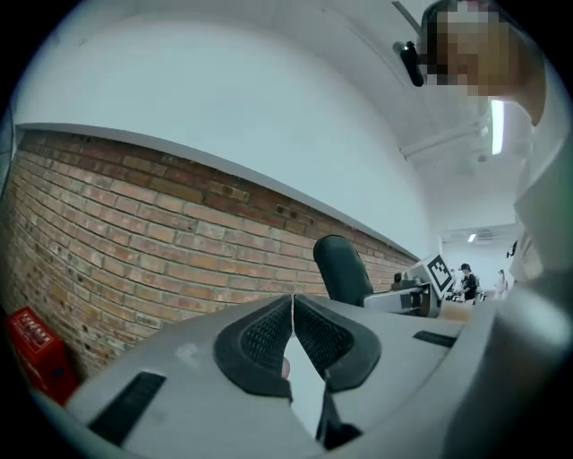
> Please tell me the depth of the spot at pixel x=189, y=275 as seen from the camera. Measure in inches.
16.6
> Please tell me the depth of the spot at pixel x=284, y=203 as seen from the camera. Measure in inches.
25.2
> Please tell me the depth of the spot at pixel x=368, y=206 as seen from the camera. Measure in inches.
30.3
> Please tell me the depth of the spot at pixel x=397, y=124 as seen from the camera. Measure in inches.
52.0
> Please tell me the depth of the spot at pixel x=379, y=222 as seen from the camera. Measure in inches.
32.7
